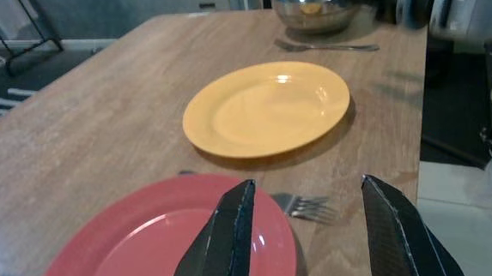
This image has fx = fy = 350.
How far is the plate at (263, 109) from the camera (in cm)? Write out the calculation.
Real size ≈ 21.9 cm
Edges: (183, 127), (348, 91)
Size in the image = √((348 − 183)² + (127 − 91)²) = 169 px
Depth = focal length × real size ÷ size in the image = 350 × 21.9 ÷ 169 = 45.4 cm
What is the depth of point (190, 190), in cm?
35.5
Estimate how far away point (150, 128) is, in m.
0.49
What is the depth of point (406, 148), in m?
0.37
